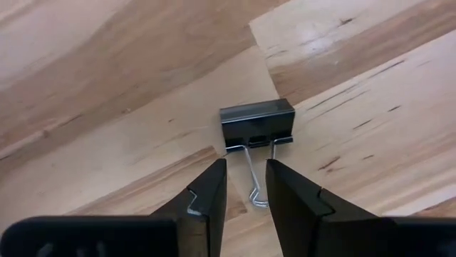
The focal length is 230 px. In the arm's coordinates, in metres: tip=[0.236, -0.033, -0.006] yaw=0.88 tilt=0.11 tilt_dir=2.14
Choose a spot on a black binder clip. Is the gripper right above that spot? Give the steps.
Black binder clip: at (257, 123)
Going straight down, the gripper lands at: (248, 162)
Offset right in the picture ≈ 0.002 m
Offset up in the picture ≈ 0.023 m
Picture right, in the arm's axes = (cos(yaw), sin(yaw)) = (cos(0.88), sin(0.88)) = (0.637, 0.771)
Picture up, in the arm's axes = (-sin(yaw), cos(yaw)) = (-0.771, 0.637)
Move = offset right * picture right + offset up * picture up = 0.002 * (0.637, 0.771) + 0.023 * (-0.771, 0.637) = (-0.016, 0.016) m
New position = tip + move = (0.236, -0.033) + (-0.016, 0.016) = (0.220, -0.017) m
Distance to move = sqrt((-0.016)^2 + 0.016^2) = 0.023 m
Lined up (within 0.02 m)? 0.023 >= 0.02, so no
